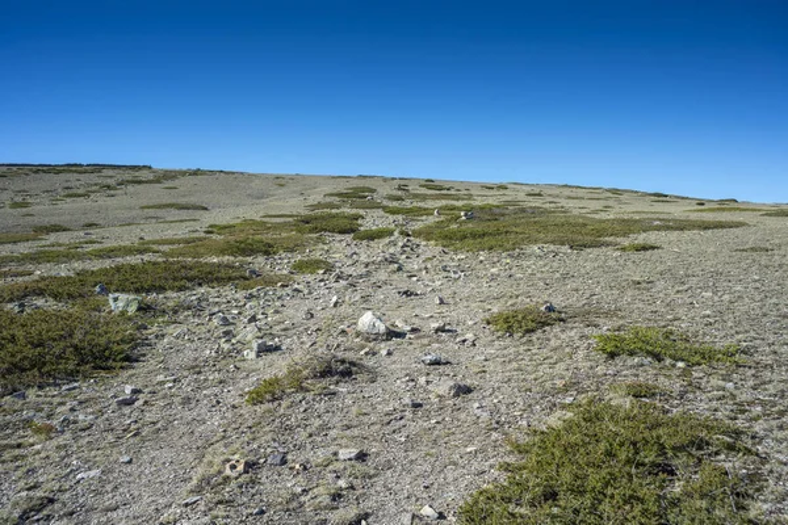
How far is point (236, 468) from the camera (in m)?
5.570
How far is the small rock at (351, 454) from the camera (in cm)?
579.1
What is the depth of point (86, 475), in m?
5.652
